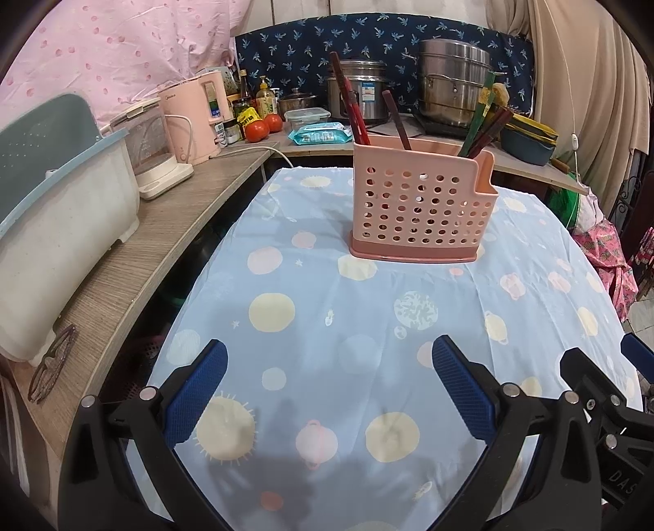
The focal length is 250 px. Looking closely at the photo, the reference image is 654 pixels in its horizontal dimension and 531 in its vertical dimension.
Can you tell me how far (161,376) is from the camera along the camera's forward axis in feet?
0.693

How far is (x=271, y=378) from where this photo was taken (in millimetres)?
216

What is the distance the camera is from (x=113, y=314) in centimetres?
21.5

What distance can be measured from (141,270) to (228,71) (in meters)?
1.153

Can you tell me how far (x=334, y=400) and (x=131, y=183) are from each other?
0.430 m

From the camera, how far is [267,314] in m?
0.269

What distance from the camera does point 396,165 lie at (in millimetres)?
240

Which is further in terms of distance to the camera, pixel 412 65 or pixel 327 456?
pixel 412 65

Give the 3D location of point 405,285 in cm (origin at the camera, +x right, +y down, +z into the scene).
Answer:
(9.3, 2.4, 28.9)

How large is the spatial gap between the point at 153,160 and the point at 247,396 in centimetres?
58.5

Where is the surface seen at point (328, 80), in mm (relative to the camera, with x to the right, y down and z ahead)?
(3, -685, 749)

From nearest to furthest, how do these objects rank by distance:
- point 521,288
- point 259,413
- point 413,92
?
point 259,413 < point 521,288 < point 413,92

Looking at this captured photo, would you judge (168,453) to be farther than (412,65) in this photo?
No

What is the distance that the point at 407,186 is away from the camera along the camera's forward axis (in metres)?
0.255

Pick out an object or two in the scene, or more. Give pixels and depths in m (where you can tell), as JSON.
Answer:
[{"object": "pink perforated utensil holder", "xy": [421, 204], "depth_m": 0.266}, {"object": "dish tub", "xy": [61, 204]}, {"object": "pink kettle", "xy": [196, 114], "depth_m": 0.499}, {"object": "wooden counter", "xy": [164, 237], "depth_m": 0.323}]

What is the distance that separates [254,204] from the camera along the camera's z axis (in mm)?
447

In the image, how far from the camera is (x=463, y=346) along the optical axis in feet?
0.738

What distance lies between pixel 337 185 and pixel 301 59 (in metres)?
0.915
